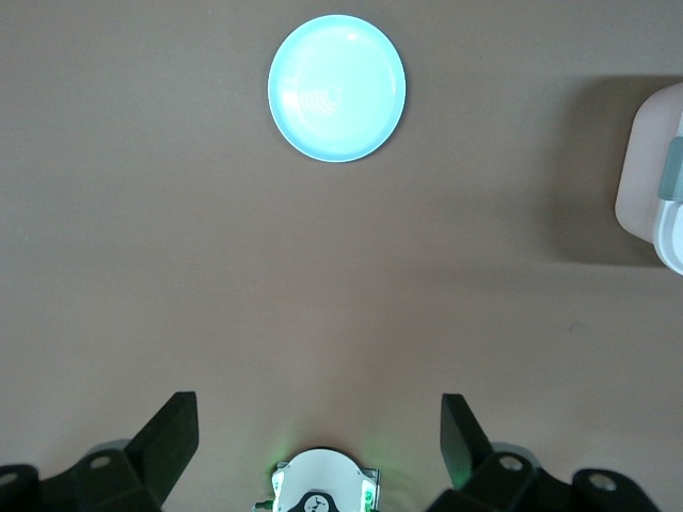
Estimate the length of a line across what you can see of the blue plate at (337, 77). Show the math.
Physical size: about 18.4 cm
Edge pixels: (268, 88), (404, 88)
Size in the image = 404 - 268 = 136 px
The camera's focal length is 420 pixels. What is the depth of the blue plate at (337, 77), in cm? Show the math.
Distance = focal length * physical size / size in the image = 420 * 18.4 / 136 = 56.8 cm
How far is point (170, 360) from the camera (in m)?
0.71
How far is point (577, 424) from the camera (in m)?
0.69
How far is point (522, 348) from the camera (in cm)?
65.7
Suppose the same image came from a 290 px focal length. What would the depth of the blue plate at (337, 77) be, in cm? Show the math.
Distance = focal length * physical size / size in the image = 290 * 18.4 / 136 = 39.2 cm
